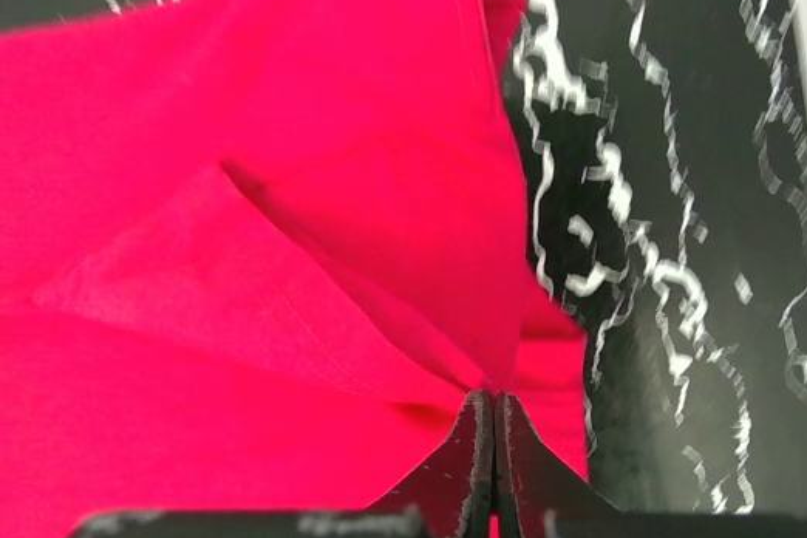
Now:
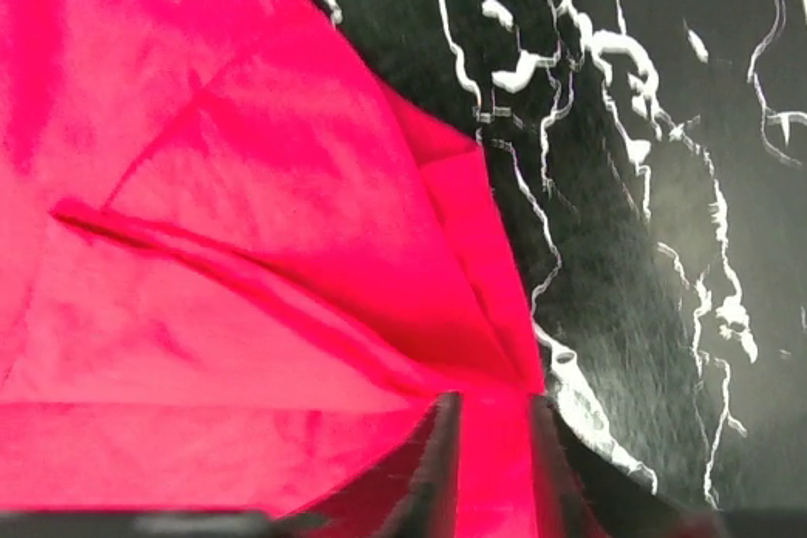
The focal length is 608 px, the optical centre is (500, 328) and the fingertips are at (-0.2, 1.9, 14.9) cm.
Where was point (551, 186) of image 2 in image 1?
[599, 379]
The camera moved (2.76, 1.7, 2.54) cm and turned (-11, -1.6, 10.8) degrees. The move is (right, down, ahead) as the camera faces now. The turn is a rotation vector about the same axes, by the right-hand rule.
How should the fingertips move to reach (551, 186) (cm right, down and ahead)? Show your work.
Match in image 1: (599, 379)
Lens distortion: small
Without the rotation = (599, 379) rotated by (11, 1.6, -10.8) degrees = (614, 241)
Parallax in x = 614 − 551 = 63 px
Pixels from centre = 614 − 500 = 114 px
Depth = (focal length × move right − pixels from centre × move ahead) / parallax = (608 × 2.76 − 114 × 2.54) / 63 = (1678.08 − 289.56) / 63 = 1388.52 / 63 = 22.0 cm
Right of the camera = (x − centre x) × depth / focal length = (551 − 500) × 22.0 / 608 = 1.8 cm
Down from the camera = (y − centre y) × depth / focal length = (186 − 328) × 22.0 / 608 = -5.1 cm
Offset = (right, down, depth) − fingertips = (1.8, -5.1, 22.0) − (-0.2, 1.9, 14.9) = (2.0, -7.0, 7.1) cm
Would closing now pinch that exact spot? no
